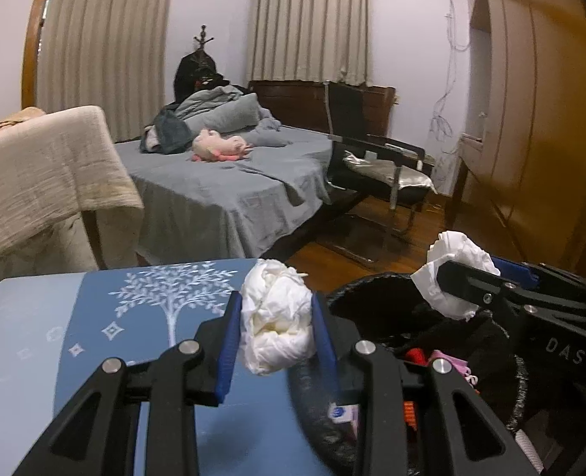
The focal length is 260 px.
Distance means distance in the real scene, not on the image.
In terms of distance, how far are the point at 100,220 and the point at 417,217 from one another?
86.06 inches

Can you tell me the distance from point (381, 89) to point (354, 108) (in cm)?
111.9

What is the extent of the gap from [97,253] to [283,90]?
2.72m

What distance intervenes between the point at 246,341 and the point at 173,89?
3.27 metres

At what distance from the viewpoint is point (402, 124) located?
7.399 feet

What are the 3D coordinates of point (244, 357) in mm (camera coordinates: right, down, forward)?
(-21, 53, 106)

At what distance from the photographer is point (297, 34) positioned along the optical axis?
2.27 metres

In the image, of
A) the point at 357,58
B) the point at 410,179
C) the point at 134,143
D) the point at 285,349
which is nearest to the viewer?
the point at 285,349

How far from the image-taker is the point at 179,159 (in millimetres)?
1271

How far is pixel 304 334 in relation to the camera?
4.31 inches

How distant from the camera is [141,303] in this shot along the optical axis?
334mm

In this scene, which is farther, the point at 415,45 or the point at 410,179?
the point at 415,45

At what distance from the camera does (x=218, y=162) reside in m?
1.15

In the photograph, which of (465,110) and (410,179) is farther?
(465,110)

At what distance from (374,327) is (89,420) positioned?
1.470ft

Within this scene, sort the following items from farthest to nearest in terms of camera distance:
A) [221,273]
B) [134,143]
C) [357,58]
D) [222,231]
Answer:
1. [357,58]
2. [134,143]
3. [222,231]
4. [221,273]

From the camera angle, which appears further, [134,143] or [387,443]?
[134,143]

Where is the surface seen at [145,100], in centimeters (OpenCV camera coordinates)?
(-156.4, -148.6, 218.8)

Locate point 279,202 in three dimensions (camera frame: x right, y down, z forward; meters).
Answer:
(-0.057, -0.150, 1.091)

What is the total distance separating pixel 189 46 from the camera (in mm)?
2328

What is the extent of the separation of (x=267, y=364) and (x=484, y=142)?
145.7 cm

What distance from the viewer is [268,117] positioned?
1864 millimetres

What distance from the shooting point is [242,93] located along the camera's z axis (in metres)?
1.56
